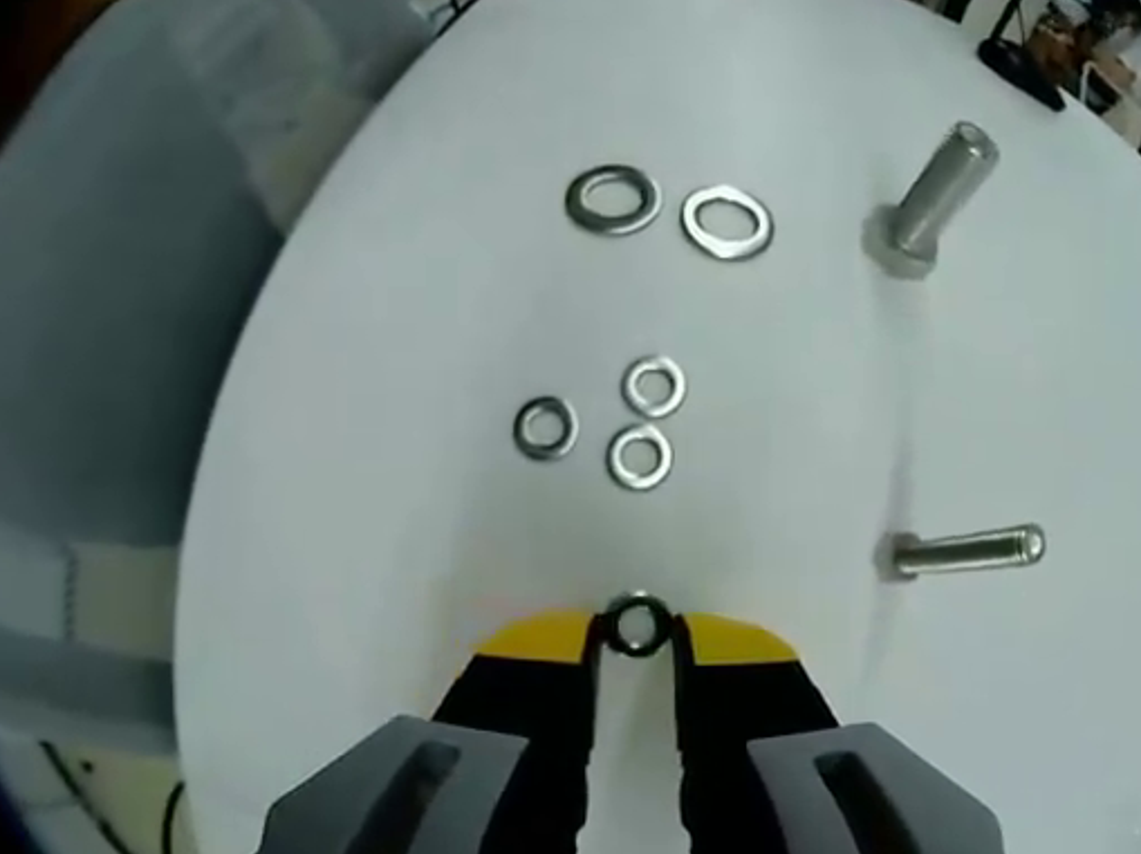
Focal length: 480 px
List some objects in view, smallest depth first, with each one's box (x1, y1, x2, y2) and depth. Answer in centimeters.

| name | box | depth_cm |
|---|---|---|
| silver metal bolt | [892, 525, 1047, 578] | 7.5 |
| silver metal bolt | [865, 121, 1000, 280] | 14.6 |

